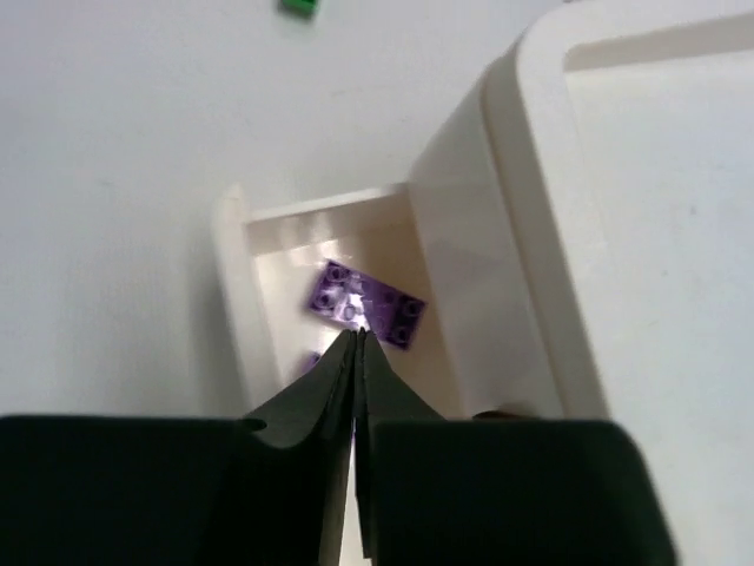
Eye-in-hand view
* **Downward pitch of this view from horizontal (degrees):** 72°
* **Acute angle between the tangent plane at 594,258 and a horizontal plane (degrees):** 3°
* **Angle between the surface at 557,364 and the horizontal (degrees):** 89°
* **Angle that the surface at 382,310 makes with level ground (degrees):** 19°
